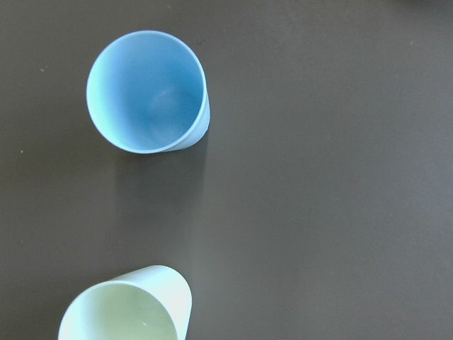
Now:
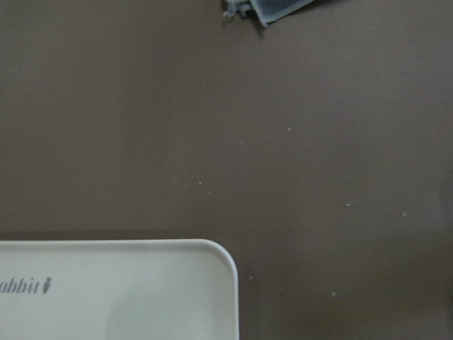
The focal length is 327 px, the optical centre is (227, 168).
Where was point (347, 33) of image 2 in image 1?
out of view
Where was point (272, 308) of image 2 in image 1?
out of view
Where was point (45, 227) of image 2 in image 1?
out of view
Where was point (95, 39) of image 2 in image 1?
out of view
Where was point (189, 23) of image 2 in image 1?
out of view
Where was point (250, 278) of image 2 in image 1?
out of view
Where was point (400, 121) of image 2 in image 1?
out of view
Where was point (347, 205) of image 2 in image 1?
[42, 70]
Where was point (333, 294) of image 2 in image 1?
[21, 153]
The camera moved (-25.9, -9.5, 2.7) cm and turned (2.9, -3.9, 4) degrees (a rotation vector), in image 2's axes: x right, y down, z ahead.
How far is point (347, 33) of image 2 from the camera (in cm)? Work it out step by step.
Match in image 1: out of view, so can't triangulate
Estimated depth ≈ 30.0 cm
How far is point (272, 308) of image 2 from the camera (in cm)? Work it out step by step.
Match in image 1: out of view, so can't triangulate
Estimated depth ≈ 29.1 cm
